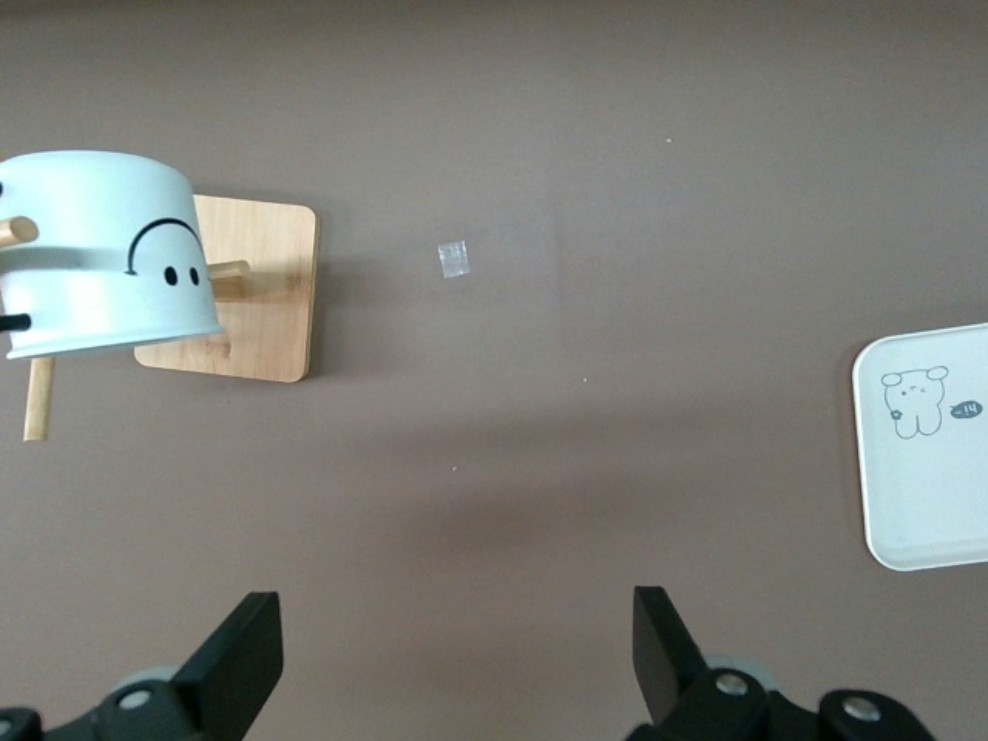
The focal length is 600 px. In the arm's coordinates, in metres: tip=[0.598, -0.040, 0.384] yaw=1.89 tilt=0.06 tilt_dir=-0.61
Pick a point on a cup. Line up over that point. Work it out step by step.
Cup: at (110, 255)
Where the gripper would land: (507, 392)
Gap right in the picture ≈ -0.169 m
Gap up in the picture ≈ 0.106 m
Picture right, in the arm's axes = (cos(yaw), sin(yaw)) = (cos(1.89), sin(1.89)) = (-0.314, 0.949)
Picture up, in the arm's axes = (-sin(yaw), cos(yaw)) = (-0.949, -0.314)
Move = gap right · picture right + gap up · picture up = -0.169 · (-0.314, 0.949) + 0.106 · (-0.949, -0.314) = (-0.048, -0.194) m
Goal = tip + move = (0.598, -0.040) + (-0.048, -0.194) = (0.550, -0.234) m
Distance to move = √((-0.048)² + (-0.194)²) = 0.200 m
Lined up before moving (within 0.02 m)? 0.200 ≥ 0.02, so no
